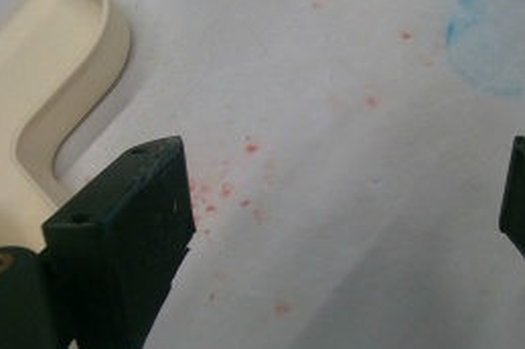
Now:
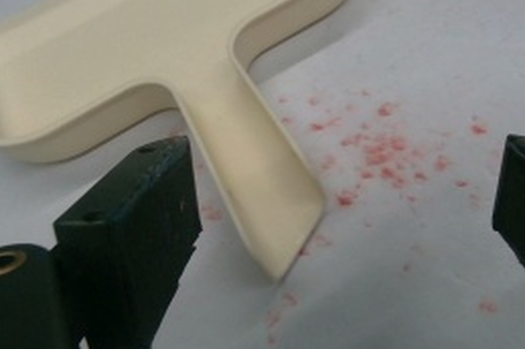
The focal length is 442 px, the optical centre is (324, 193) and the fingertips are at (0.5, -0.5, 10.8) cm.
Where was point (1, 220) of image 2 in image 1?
out of view
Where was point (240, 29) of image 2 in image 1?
[20, 134]
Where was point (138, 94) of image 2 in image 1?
out of view
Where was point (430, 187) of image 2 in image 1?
[221, 216]
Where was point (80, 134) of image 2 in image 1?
out of view
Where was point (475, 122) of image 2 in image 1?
[249, 142]
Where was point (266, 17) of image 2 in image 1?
[43, 113]
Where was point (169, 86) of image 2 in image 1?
out of view
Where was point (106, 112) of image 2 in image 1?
out of view
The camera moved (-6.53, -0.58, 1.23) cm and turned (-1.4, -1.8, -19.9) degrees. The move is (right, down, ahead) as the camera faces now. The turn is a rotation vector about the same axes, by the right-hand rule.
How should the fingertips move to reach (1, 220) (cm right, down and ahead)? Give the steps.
Match in image 1: out of view, so can't triangulate
Estimated depth: about 16.5 cm
Right of the camera = (x - centre x) * depth / focal length = (1 - 324) * 16.5 / 442 = -12.1 cm
Down from the camera = (y - centre y) * depth / focal length = (220 - 193) * 16.5 / 442 = 1.0 cm
Offset = (right, down, depth) - fingertips = (-12.1, 1.0, 16.5) - (0.5, -0.5, 10.8) = (-12.6, 1.5, 5.7) cm
If I closed now, would that point be between the fingertips? no
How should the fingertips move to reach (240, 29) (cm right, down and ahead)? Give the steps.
Match in image 1: (20, 134)
Lens distortion: small
Without the rotation = (20, 134) rotated by (1.4, 1.8, 19.9) degrees = (77, 28)
Shift in x = 77 - 240 = -163 px
Pixels from centre = 77 - 324 = -247 px
Depth = (focal length * move right - pixels from centre * move ahead) / shift = (442 * (-6.53) - (-247) * 1.23) / (-163) = (-2886.26 - (-303.81)) / (-163) = -2582.45 / (-163) = 15.8 cm
Right of the camera = (x - centre x) * depth / focal length = (240 - 324) * 15.8 / 442 = -3.0 cm
Down from the camera = (y - centre y) * depth / focal length = (29 - 193) * 15.8 / 442 = -5.9 cm
Offset = (right, down, depth) - fingertips = (-3.0, -5.9, 15.8) - (0.5, -0.5, 10.8) = (-3.5, -5.4, 5.0) cm
If I closed now, would that point be between the fingertips? no
